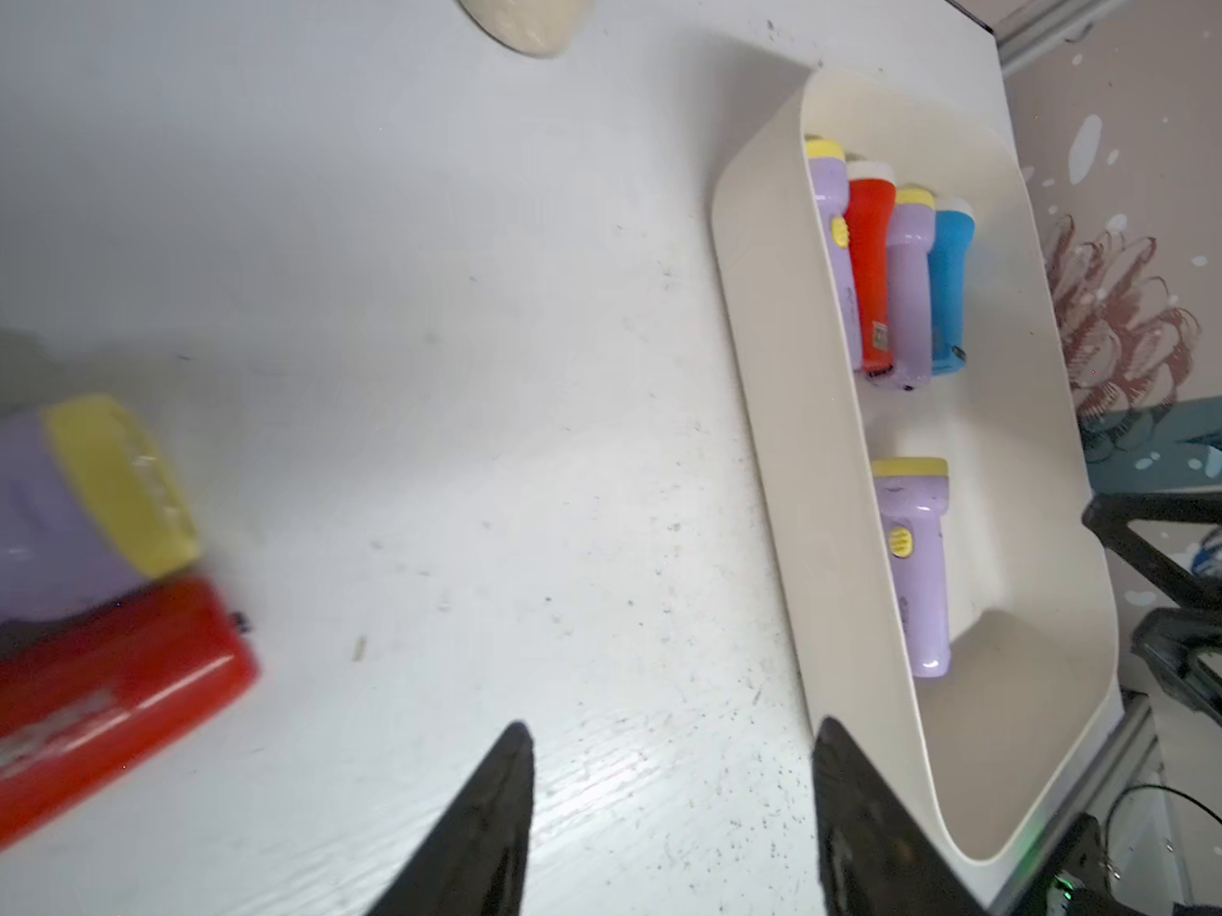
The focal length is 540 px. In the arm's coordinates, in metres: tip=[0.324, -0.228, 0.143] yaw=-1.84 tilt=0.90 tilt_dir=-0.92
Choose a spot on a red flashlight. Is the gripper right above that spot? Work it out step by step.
Red flashlight: pixel (66, 714)
Where the gripper would land: (451, 647)
Gap right in the picture ≈ -0.091 m
Gap up in the picture ≈ -0.001 m
Picture right, in the arm's axes = (cos(yaw), sin(yaw)) = (cos(-1.84), sin(-1.84)) = (-0.266, -0.964)
Picture up, in the arm's axes = (-sin(yaw), cos(yaw)) = (0.964, -0.266)
Move = gap right × picture right + gap up × picture up = -0.091 × (-0.266, -0.964) + (-0.001) × (0.964, -0.266) = (0.023, 0.088) m
Target = tip + move = (0.324, -0.228) + (0.023, 0.088) = (0.347, -0.140) m
Length of the move = √(0.023² + 0.088²) = 0.091 m
Lined up (within 0.02 m)? 0.091 ≥ 0.02, so no
